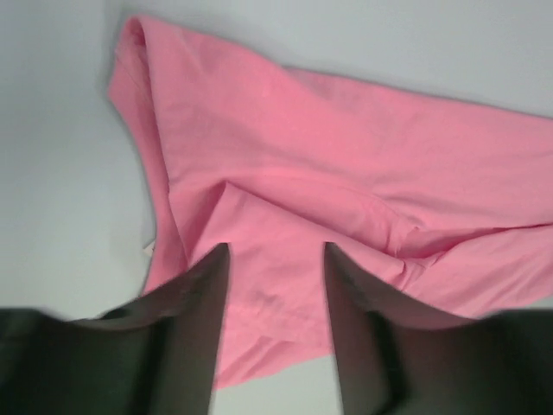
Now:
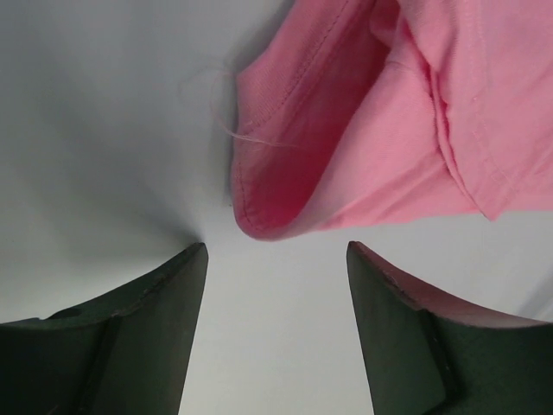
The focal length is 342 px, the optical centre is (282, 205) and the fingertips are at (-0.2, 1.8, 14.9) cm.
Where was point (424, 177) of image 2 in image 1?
[267, 348]
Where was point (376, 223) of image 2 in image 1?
[243, 381]
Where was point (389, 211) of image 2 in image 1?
[250, 373]
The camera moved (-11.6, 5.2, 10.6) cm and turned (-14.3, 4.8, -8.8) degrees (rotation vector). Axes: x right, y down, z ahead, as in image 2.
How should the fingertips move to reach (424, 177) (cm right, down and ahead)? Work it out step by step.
In image 1: (267, 348)
Lens distortion: small
With the camera's turn undone = (267, 348) rotated by (14.3, -4.8, 8.8) degrees = (226, 251)
Shift in x = 226 - 424 = -198 px
Pixels from centre = 226 - 282 = -56 px
Depth = (focal length * move right - pixels from centre * move ahead) / shift = (342 * (-11.6) - (-56) * 10.6) / (-198) = (-3967.2 - (-593.6)) / (-198) = -3373.6 / (-198) = 17.0 cm
Right of the camera = (x - centre x) * depth / focal length = (424 - 282) * 17.0 / 342 = 7.1 cm
Down from the camera = (y - centre y) * depth / focal length = (177 - 205) * 17.0 / 342 = -1.4 cm
From the fingertips = (right, down, depth) - fingertips = (7.1, -1.4, 17.0) - (-0.2, 1.8, 14.9) = (7.3, -3.2, 2.1) cm
Is that point where the fingertips would close? no
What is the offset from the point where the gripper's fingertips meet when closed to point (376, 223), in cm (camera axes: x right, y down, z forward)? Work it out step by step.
In image 1: (243, 381)
Lens distortion: small
With the camera's turn undone = (243, 381) rotated by (14.3, -4.8, 8.8) degrees = (200, 276)
Shift in x = 200 - 376 = -176 px
Pixels from centre = 200 - 282 = -82 px
Depth = (focal length * move right - pixels from centre * move ahead) / shift = (342 * (-11.6) - (-82) * 10.6) / (-176) = (-3967.2 - (-869.2)) / (-176) = -3098 / (-176) = 17.6 cm
Right of the camera = (x - centre x) * depth / focal length = (376 - 282) * 17.6 / 342 = 4.8 cm
Down from the camera = (y - centre y) * depth / focal length = (223 - 205) * 17.6 / 342 = 0.9 cm
From the fingertips = (right, down, depth) - fingertips = (4.8, 0.9, 17.6) - (-0.2, 1.8, 14.9) = (5.0, -0.9, 2.7) cm
Is that point where the fingertips would close? no
